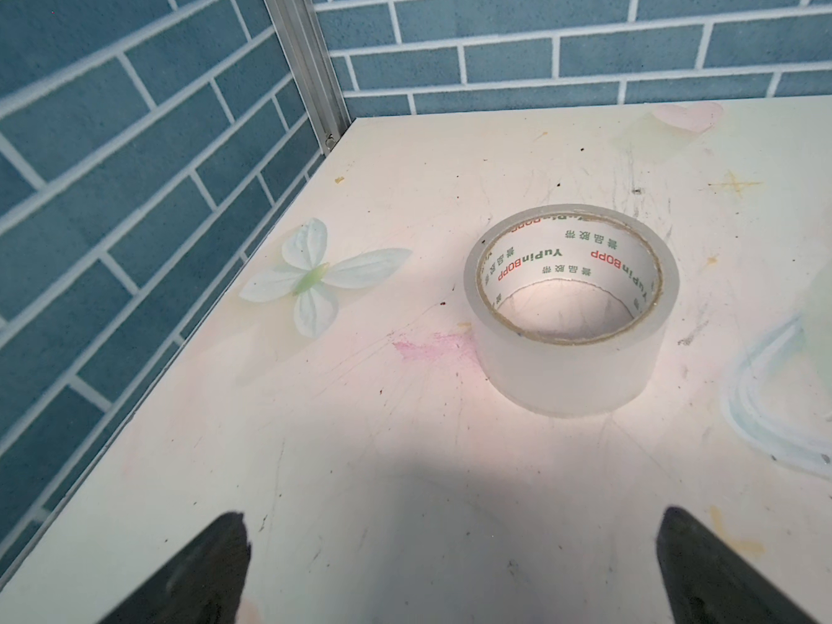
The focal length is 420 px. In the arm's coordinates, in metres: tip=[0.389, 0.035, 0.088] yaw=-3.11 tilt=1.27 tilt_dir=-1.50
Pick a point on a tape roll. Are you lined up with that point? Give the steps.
Tape roll: at (571, 379)
Where the gripper would land if it went straight down: (475, 612)
Offset right in the image ≈ 0.046 m
Offset up in the image ≈ 0.067 m
Image right, in the arm's axes = (cos(yaw), sin(yaw)) = (cos(-3.11), sin(-3.11)) = (-1.000, -0.032)
Image up, in the arm's axes = (-sin(yaw), cos(yaw)) = (0.032, -1.000)
Move = offset right × image right + offset up × image up = 0.046 × (-1.000, -0.032) + 0.067 × (0.032, -1.000) = (-0.044, -0.068) m
Goal = tip + move = (0.389, 0.035) + (-0.044, -0.068) = (0.345, -0.033) m
Distance to move = √((-0.044)² + (-0.068)²) = 0.081 m
Lined up (within 0.02 m)? 0.081 ≥ 0.02, so no
